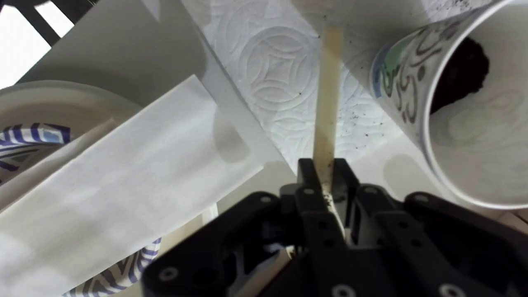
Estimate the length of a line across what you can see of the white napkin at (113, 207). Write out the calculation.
Actual span ≈ 8.1 cm
Opposite edges: (78, 156), (142, 247)
Span in the image = √((142 − 78)² + (247 − 156)²) = 111 px
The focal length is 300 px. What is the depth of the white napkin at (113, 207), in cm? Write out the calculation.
Distance = focal length × actual span ÷ span in the image = 300 × 8.1 ÷ 111 = 21.9 cm
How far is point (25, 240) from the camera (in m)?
0.229
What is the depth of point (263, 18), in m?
0.208
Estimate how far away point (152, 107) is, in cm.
19.4
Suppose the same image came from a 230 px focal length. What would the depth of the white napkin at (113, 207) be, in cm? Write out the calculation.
Distance = focal length × actual span ÷ span in the image = 230 × 8.1 ÷ 111 = 16.8 cm
